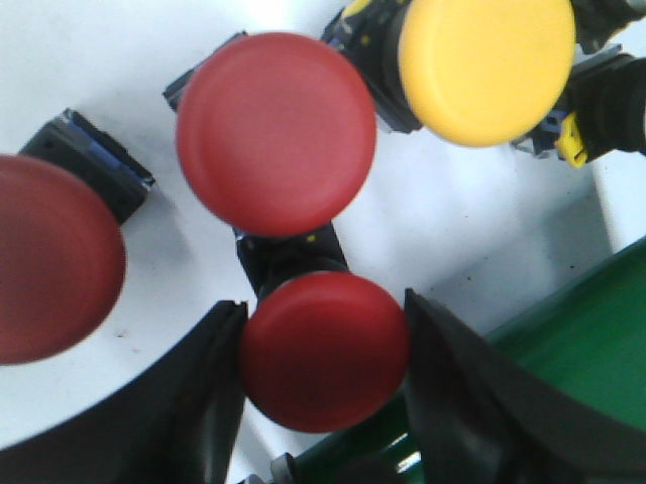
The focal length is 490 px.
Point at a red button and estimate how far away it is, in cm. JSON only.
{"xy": [277, 131], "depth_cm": 9.1}
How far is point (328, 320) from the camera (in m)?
0.105
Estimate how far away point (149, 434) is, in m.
0.066
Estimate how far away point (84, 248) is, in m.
0.086
